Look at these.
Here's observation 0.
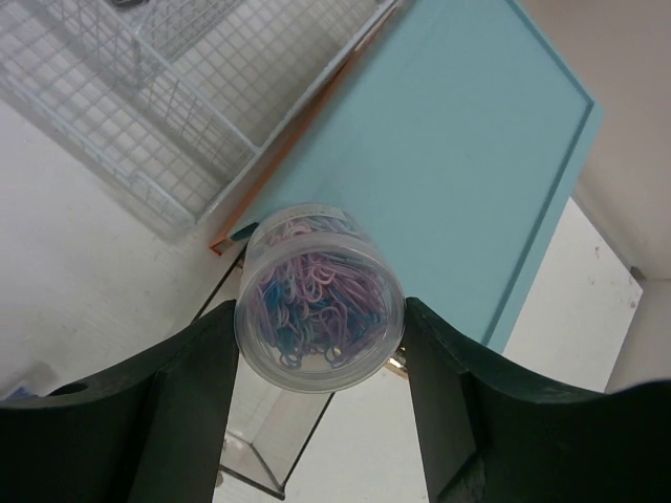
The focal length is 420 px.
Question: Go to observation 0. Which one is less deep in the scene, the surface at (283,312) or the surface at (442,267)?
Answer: The surface at (283,312)

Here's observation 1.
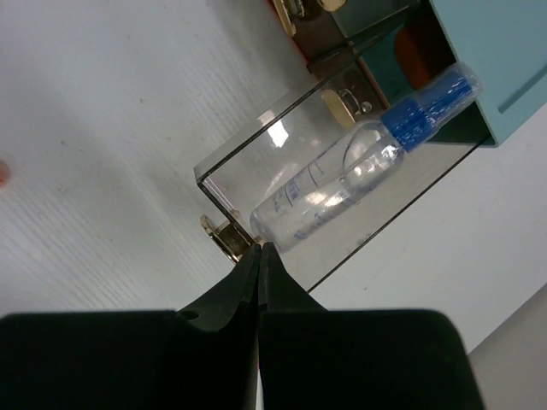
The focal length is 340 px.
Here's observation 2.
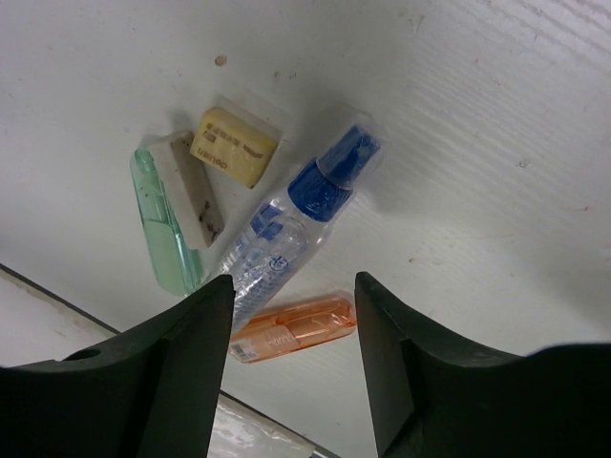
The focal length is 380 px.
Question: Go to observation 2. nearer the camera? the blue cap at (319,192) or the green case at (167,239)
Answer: The blue cap

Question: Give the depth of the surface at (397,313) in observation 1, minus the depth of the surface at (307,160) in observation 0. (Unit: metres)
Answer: -0.164 metres

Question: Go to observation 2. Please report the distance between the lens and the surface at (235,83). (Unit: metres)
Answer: Approx. 0.159 metres

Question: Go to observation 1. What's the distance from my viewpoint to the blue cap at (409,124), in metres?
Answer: Approx. 0.159 metres

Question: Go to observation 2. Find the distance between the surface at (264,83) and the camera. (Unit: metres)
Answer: Approx. 0.156 metres

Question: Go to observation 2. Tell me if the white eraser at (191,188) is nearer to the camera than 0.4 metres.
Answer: Yep

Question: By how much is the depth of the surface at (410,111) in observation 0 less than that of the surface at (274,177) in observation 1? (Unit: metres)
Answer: 0.067 metres

